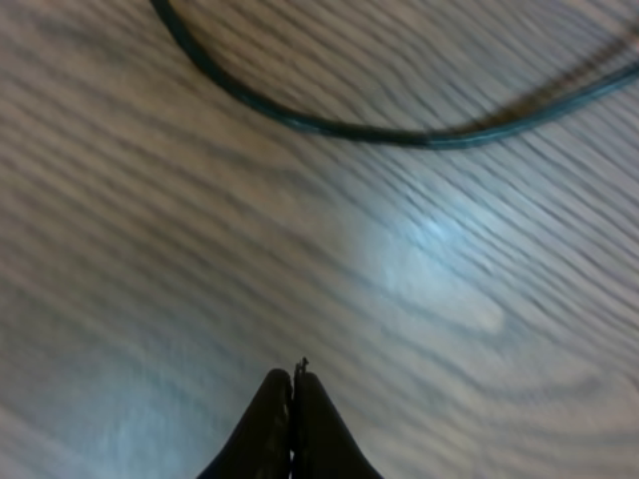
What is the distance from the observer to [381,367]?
0.473 feet

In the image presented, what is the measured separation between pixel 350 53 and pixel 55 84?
0.092 meters

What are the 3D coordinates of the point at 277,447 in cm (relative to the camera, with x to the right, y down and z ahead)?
(-0.6, 3.2, 6.5)

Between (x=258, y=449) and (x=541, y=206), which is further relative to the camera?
(x=541, y=206)

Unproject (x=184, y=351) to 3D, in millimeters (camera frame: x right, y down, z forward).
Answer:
(-45, 37, 141)

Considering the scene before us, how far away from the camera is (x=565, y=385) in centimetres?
14.8

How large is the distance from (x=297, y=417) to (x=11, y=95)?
131 mm

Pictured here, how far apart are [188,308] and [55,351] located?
48mm

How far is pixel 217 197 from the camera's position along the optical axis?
13.5cm

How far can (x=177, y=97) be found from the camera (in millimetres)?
131

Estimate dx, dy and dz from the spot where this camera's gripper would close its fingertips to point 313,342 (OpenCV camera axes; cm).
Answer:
(0.4, 0.0, 4.7)

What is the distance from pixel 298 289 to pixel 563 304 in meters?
0.086

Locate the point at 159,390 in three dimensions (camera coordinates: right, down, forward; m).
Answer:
(-0.054, 0.051, 0.142)

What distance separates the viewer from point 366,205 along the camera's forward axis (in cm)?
13.8

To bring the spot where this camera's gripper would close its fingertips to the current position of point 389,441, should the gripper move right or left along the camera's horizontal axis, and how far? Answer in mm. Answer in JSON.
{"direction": "right", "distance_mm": 30}

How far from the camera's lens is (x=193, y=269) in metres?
0.138

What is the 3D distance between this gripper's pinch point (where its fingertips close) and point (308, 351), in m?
0.048

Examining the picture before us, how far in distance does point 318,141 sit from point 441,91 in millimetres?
40

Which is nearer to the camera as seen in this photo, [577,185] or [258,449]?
[258,449]

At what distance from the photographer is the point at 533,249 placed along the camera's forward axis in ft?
0.464

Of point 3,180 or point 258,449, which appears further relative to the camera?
point 3,180

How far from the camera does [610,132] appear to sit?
0.453 ft

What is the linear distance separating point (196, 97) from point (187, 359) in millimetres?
84

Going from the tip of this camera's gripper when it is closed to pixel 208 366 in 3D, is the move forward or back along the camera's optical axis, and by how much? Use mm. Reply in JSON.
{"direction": "forward", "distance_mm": 47}

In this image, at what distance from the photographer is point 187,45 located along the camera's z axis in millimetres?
129
